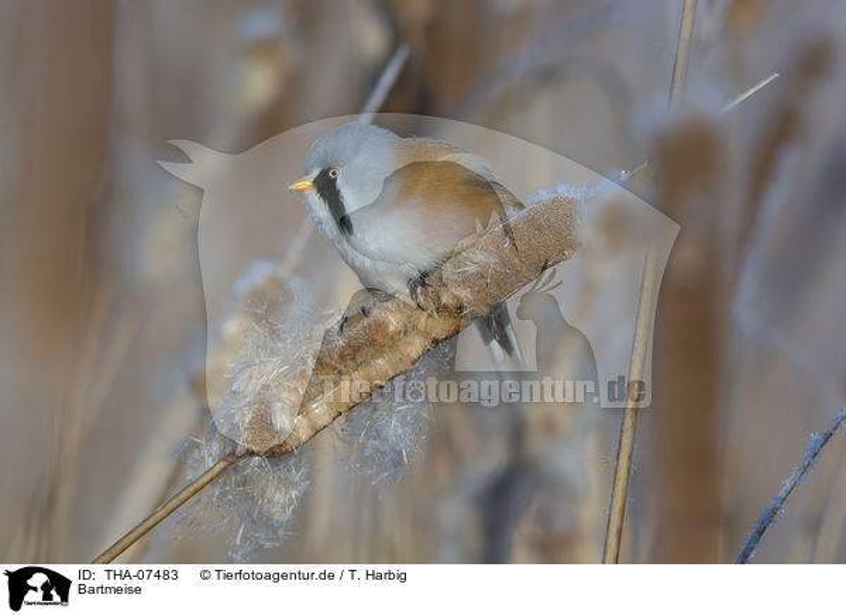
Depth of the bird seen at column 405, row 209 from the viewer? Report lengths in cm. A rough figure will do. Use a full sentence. The distance between the lens and the bird seen at column 405, row 209 is 30cm.
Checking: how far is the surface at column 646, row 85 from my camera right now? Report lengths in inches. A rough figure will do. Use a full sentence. The surface at column 646, row 85 is at a depth of 13in.
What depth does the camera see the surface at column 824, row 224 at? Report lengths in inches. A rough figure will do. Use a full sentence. The camera is separated from the surface at column 824, row 224 by 13in.
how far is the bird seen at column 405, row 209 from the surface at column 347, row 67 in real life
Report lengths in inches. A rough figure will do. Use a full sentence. The direct distance between the surface at column 347, row 67 and the bird seen at column 405, row 209 works out to 3in.
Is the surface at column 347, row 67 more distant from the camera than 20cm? yes
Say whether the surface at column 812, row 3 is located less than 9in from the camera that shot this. no
